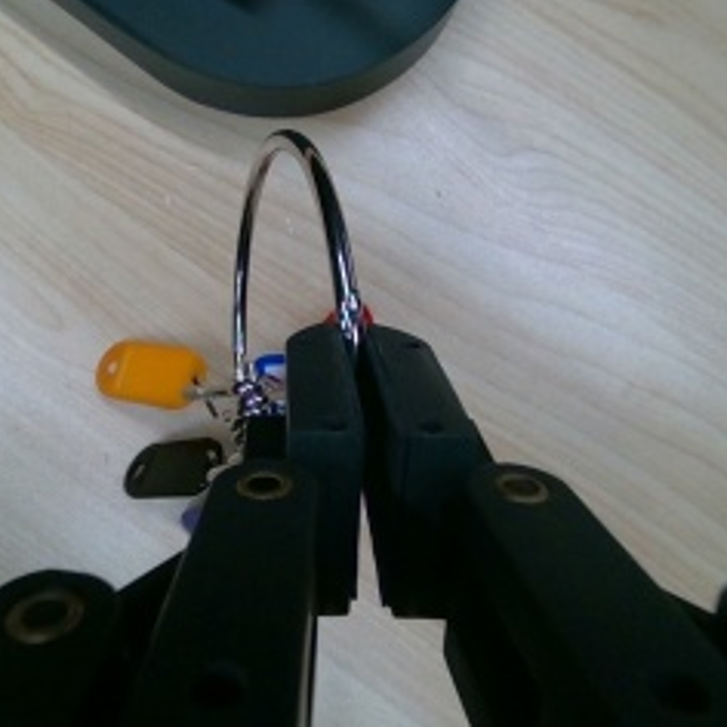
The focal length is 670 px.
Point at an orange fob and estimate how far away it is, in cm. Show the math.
Location: (146, 371)
Opposite edges: (100, 365), (200, 381)
Apparent size = √((200 - 100)² + (381 - 365)²) = 101 px
True size ≈ 3.6 cm
Distance = focal length · true size / apparent size = 670 · 3.6 / 101 = 23.9 cm
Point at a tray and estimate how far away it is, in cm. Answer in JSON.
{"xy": [294, 50], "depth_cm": 24.8}
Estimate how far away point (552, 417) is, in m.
0.256
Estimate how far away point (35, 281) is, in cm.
24.7
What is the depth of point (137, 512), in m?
0.250
